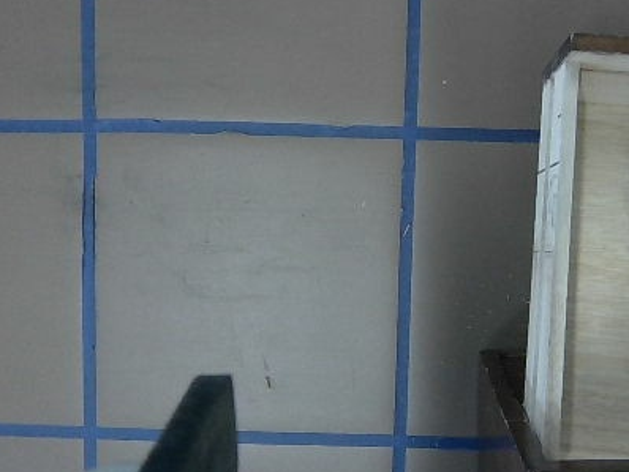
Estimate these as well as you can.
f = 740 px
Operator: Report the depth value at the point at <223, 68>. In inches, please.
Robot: 21.7
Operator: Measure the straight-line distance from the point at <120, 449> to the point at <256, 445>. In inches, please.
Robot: 4.1
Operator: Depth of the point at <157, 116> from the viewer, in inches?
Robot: 22.1
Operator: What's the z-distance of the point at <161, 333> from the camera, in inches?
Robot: 22.9
